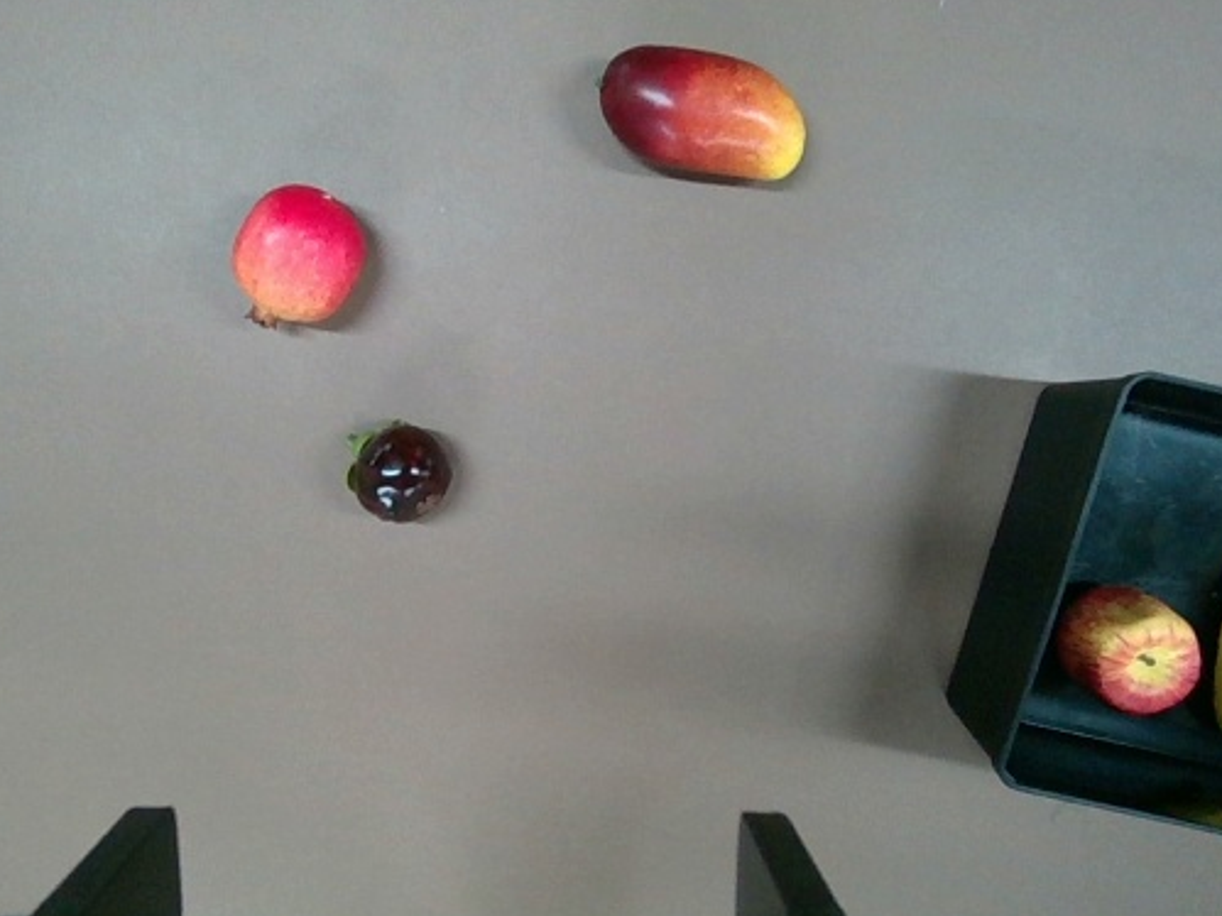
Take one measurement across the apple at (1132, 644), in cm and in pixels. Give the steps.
Physical size ≈ 6.7 cm
Endpoints: (1099, 696), (1161, 602)
Size in the image = √((1161 - 1099)² + (696 - 602)²) = 113 px
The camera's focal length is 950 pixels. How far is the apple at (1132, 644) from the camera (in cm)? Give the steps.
Depth = focal length · physical size / size in the image = 950 · 6.7 / 113 = 56.3 cm
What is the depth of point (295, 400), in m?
0.615
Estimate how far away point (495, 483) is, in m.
0.619
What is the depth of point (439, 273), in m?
0.597
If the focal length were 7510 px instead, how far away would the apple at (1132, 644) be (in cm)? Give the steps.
Depth = focal length · physical size / size in the image = 7510 · 6.7 / 113 = 445.3 cm
